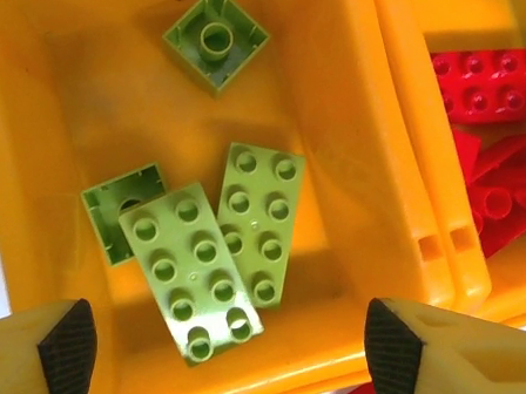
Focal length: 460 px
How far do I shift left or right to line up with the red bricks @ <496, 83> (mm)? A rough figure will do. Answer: 117 to the right
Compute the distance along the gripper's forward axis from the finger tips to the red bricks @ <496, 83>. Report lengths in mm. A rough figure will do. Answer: 122
